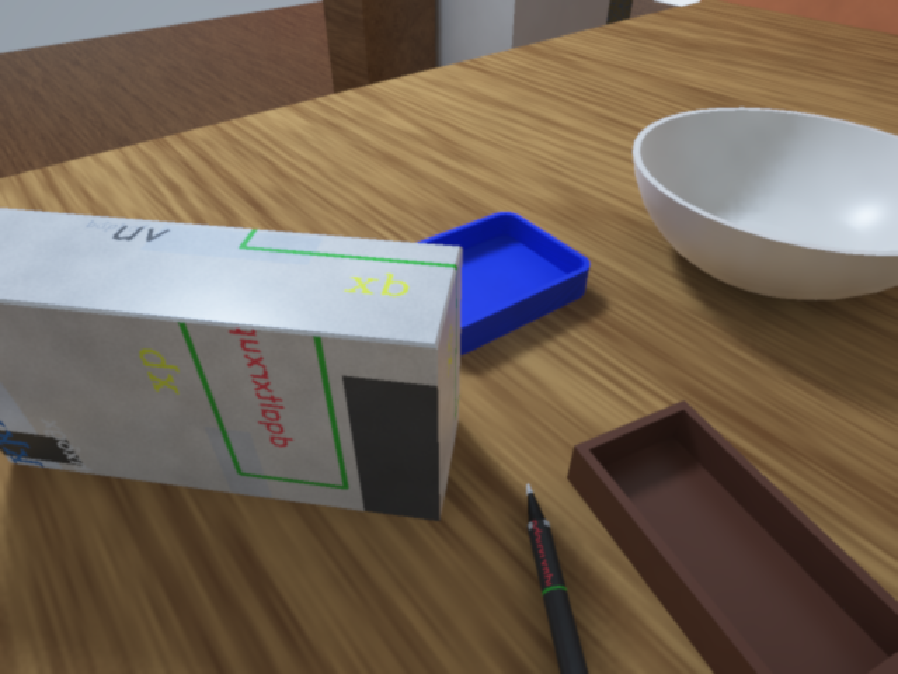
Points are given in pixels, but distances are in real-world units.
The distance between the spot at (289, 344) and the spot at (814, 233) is 11.3 in.
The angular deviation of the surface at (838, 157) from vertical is 26 degrees.
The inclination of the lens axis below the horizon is 41 degrees.
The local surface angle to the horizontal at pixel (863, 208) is 47 degrees.
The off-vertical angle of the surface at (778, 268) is 25 degrees.
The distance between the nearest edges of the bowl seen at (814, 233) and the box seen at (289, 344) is 4.5 in.
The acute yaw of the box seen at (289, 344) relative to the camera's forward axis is 82 degrees.
